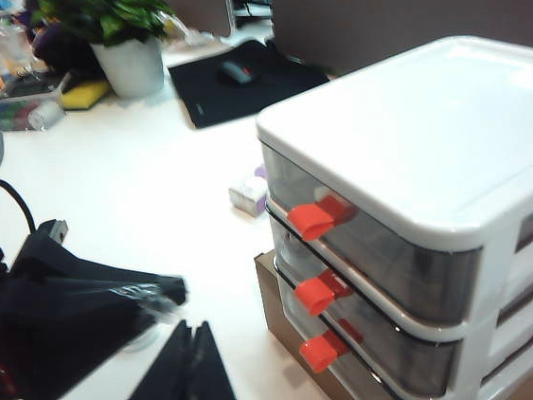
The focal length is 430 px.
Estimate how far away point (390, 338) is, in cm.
20.8
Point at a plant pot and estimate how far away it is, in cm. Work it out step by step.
Pixel: (132, 63)
Edges: (104, 72), (162, 65)
Span in the image = √((162 − 104)² + (72 − 65)²) = 58 px
Real span ≈ 13.0 cm
Depth = focal length × real span ÷ span in the image = 430 × 13.0 ÷ 58 = 96.4 cm
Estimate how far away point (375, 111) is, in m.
0.224
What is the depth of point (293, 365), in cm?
38.2
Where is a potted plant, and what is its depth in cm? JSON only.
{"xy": [113, 11], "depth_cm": 85.0}
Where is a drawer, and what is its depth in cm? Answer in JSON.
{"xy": [429, 281], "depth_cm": 16.6}
